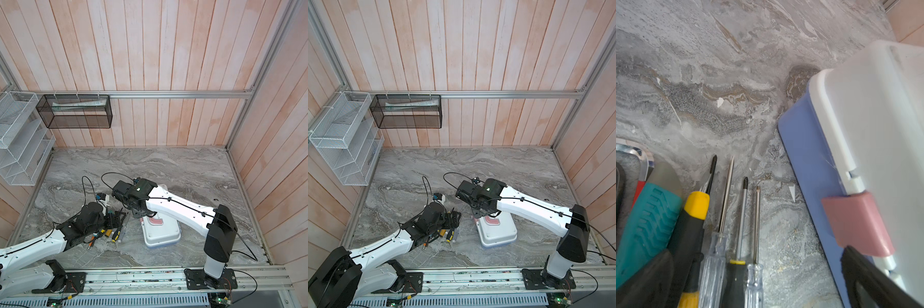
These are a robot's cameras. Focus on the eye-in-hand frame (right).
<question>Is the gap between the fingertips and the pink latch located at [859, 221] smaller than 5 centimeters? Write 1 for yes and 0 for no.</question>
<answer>0</answer>
